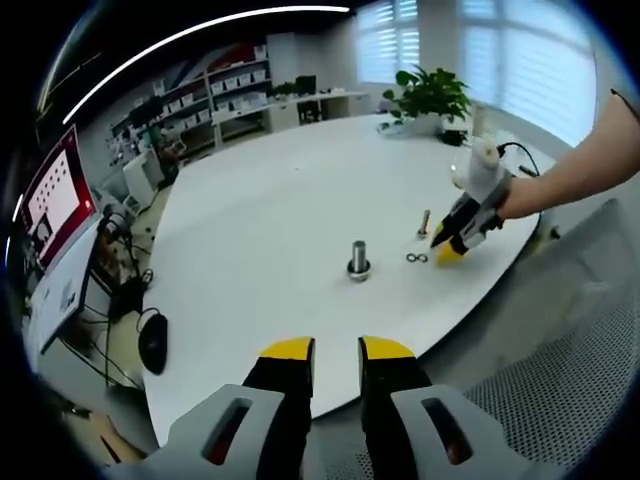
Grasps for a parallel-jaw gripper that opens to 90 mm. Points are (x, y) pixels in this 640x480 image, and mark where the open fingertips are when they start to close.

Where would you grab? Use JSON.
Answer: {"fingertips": [[346, 259], [371, 260]]}

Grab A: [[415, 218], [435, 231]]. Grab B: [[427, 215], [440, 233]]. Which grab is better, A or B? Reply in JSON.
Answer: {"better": "A", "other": "slips"}

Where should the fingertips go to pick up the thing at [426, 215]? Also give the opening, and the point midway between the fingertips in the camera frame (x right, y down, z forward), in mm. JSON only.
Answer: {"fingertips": [[418, 216], [430, 235]], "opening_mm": 53, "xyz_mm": [166, -34, 358]}

